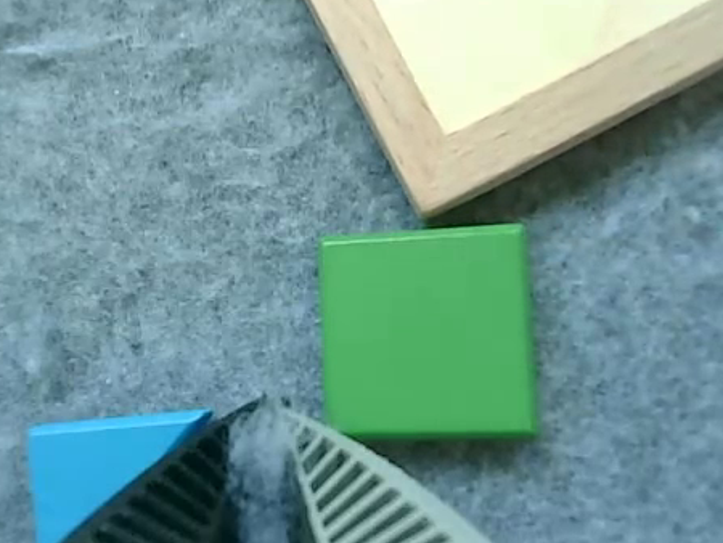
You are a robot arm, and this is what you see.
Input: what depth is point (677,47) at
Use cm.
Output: ~12.8 centimeters
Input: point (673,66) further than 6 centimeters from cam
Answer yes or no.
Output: Yes
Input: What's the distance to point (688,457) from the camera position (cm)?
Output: ~12.4 centimeters
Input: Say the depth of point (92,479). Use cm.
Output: ~12.3 centimeters
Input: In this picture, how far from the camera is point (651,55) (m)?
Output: ~0.128 meters
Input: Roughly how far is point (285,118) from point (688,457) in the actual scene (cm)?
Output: ~9.2 centimeters
